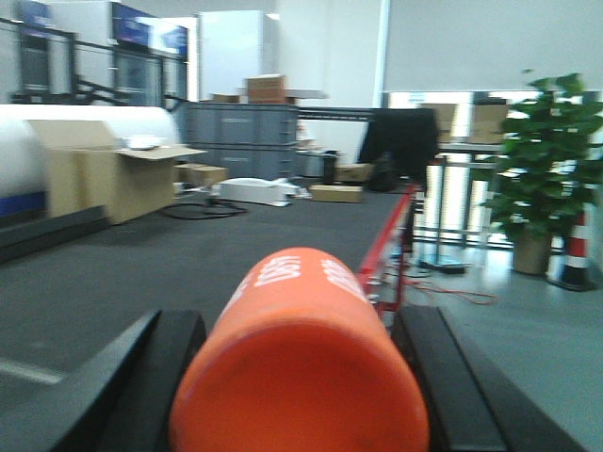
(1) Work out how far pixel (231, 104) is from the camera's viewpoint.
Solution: Estimated at 2283 millimetres.
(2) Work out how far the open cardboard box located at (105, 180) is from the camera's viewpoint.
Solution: Estimated at 1459 millimetres.
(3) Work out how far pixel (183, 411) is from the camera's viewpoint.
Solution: Estimated at 85 millimetres.
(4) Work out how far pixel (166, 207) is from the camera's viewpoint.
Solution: Estimated at 1798 millimetres.
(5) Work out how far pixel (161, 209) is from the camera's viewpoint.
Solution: Estimated at 1770 millimetres.
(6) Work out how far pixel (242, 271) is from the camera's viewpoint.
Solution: Estimated at 1145 millimetres.
